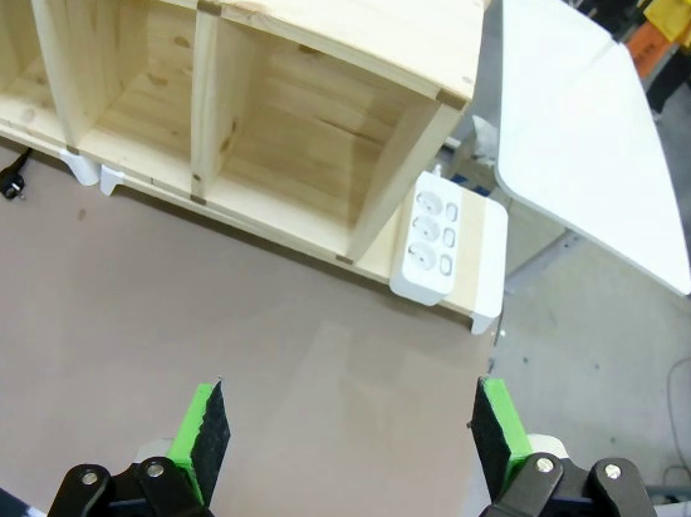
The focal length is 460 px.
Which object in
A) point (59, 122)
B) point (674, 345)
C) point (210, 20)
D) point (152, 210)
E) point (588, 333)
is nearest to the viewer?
point (210, 20)

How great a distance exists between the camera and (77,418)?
0.422 metres

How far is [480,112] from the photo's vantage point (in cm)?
205.6

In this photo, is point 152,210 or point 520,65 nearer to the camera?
point 152,210

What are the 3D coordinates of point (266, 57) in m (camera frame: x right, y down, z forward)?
(-0.096, -0.248, 0.516)

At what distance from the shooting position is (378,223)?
1.538 ft

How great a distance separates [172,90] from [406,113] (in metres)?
0.321

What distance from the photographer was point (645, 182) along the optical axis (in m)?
0.997

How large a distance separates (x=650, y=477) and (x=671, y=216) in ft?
4.623

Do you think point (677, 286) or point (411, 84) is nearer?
point (411, 84)

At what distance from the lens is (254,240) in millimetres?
584

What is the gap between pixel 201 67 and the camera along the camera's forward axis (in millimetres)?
345

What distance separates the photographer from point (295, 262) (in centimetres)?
58.8

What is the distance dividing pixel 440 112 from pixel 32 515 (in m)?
0.689

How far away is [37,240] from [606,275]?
7.673ft

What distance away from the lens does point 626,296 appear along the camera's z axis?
204.6 centimetres

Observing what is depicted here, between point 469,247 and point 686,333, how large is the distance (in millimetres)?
2407

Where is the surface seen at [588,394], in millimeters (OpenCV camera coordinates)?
(1045, 579, 1697)

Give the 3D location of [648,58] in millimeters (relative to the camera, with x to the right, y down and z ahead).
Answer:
(2231, -1480, 2580)

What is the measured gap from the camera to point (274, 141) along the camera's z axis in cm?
57.9

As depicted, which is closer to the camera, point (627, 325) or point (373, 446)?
point (373, 446)

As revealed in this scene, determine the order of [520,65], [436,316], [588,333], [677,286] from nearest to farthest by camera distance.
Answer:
[436,316] → [677,286] → [520,65] → [588,333]

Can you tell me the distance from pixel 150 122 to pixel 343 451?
477mm
